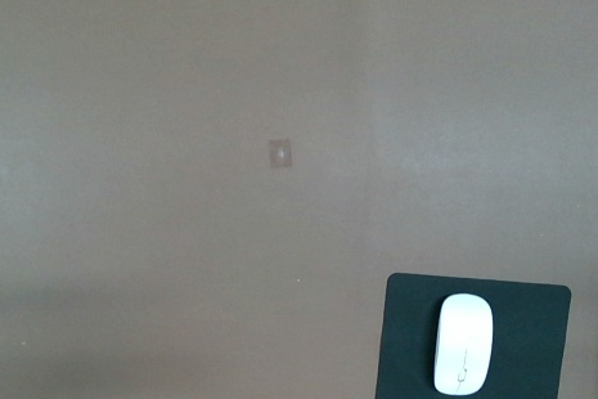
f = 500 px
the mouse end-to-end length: 11.0 centimetres
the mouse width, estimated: 5.9 centimetres
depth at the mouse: 53.3 centimetres
